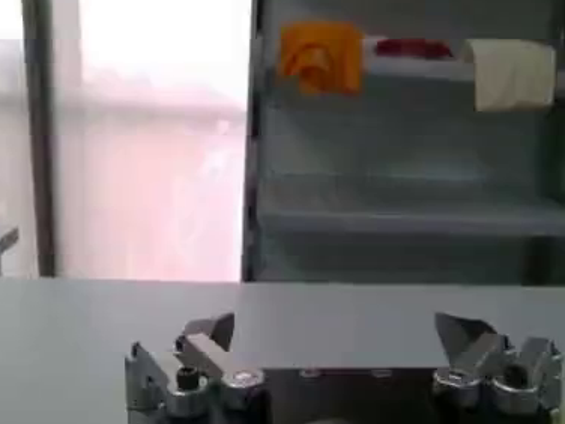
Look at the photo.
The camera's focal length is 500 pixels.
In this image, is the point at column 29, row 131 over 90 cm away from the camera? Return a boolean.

true

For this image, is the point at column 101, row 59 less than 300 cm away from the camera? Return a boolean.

true

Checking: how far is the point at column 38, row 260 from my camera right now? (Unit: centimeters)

About 177.0 cm.

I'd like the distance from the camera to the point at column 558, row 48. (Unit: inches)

It's roughly 57.7 in from the lens.

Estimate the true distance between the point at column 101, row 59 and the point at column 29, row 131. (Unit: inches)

Estimated: 13.6 in.

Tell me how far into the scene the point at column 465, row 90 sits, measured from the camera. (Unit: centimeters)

The camera is 147.0 cm from the point at column 465, row 90.

